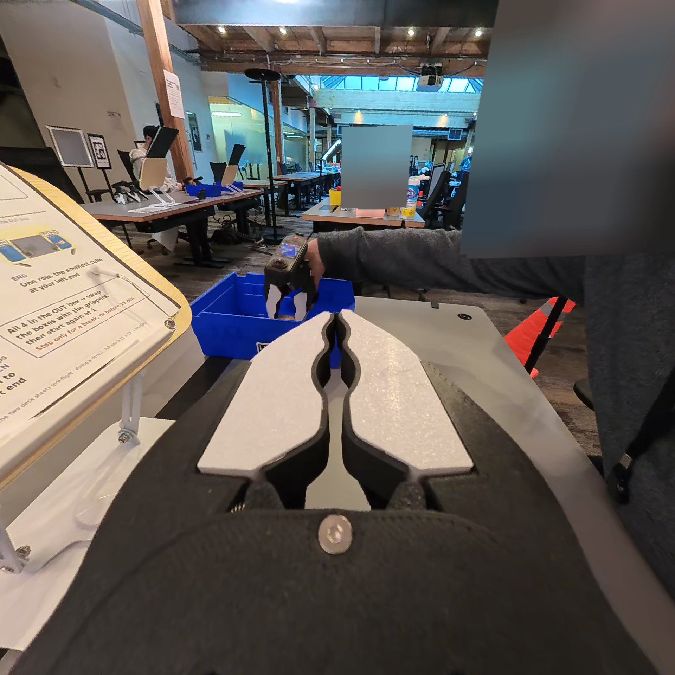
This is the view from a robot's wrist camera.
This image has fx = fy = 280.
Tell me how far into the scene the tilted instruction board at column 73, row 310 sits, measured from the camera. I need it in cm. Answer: ~25.4 centimeters
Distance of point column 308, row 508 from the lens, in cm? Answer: ~31.9 centimeters
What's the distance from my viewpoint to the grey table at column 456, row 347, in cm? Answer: ~61.0 centimeters
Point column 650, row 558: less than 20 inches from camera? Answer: yes
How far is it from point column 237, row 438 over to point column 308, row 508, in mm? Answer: ~301 millimeters
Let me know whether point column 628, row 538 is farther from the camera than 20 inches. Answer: no
